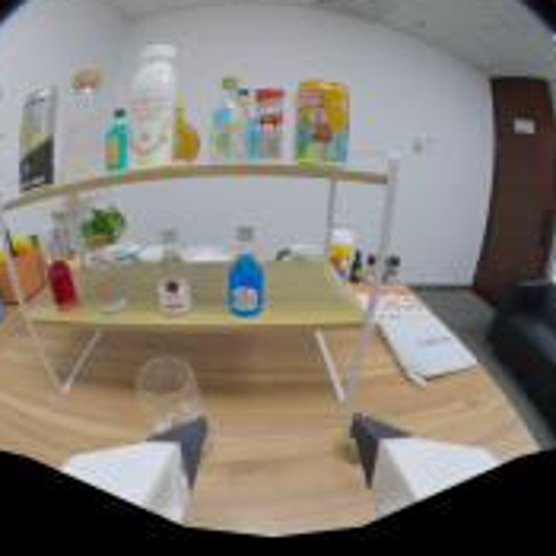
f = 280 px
Prompt: Which sits further from the lens, the blue bottle seen at (246, 284) or the tabletop seen at (268, 408)?
Response: tabletop

Prompt: Identify whichever of the point at (125, 74) and the point at (357, 373) lies farther from the camera.
Response: point at (125, 74)

Prompt: How far does the shelf seen at (204, 293) sit from the tabletop seen at (268, 408)? [centimetres] Just the number.
Response: 19.3

Prompt: From where this photo was taken, how far away is the shelf seen at (204, 293)? [centimetres] Just the number.
Response: 36.7

